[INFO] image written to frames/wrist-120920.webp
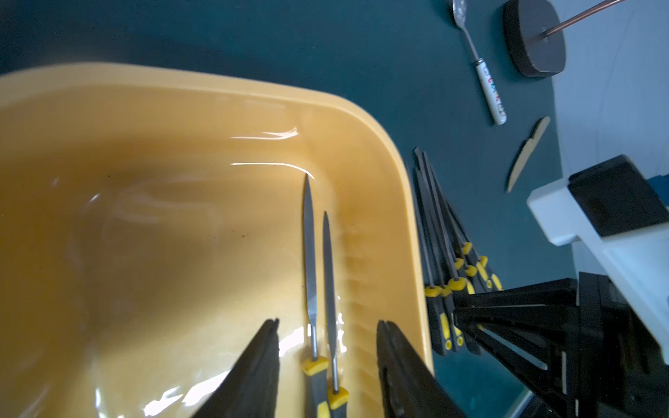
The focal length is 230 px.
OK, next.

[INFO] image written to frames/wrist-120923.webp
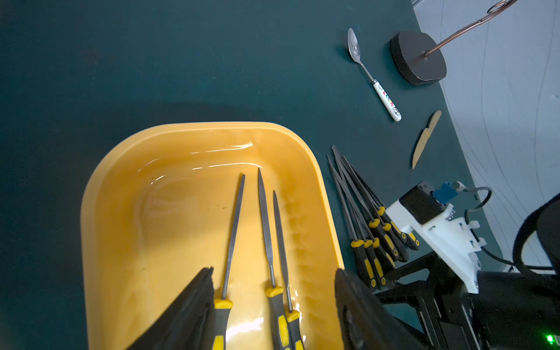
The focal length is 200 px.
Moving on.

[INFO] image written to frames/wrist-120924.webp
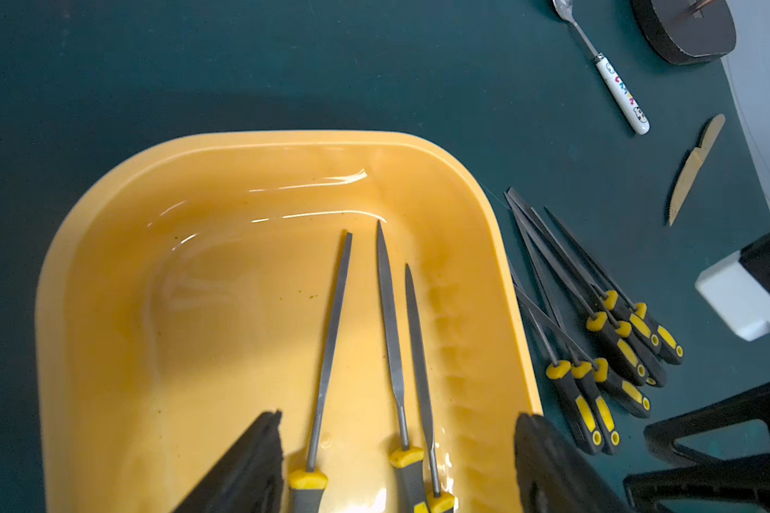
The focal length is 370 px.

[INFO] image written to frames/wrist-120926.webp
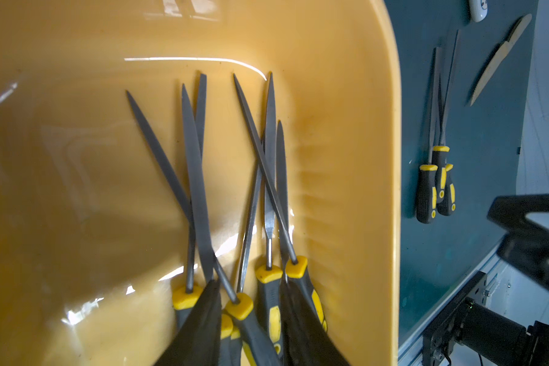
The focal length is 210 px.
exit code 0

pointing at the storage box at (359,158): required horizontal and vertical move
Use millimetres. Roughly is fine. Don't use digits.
Fifty millimetres right, then fifty-two millimetres up.
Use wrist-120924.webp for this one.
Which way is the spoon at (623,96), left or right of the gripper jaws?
Right.
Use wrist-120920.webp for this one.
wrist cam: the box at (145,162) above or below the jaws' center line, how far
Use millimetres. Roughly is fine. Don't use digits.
Fifty-three millimetres up.
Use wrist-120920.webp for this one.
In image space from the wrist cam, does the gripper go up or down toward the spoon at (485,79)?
Up.
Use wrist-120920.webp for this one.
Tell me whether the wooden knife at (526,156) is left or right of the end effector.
Right.
